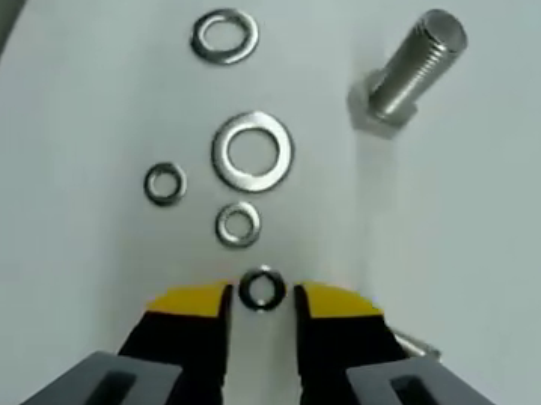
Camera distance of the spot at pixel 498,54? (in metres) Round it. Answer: Around 0.16 metres
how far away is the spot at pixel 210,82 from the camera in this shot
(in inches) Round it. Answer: Around 6 inches
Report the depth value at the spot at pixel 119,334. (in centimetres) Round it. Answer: Around 12 centimetres
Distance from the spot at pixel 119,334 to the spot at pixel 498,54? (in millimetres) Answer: Around 268 millimetres
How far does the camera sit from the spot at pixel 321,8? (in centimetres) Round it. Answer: Around 15 centimetres
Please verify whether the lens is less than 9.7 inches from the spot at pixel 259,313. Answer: Yes
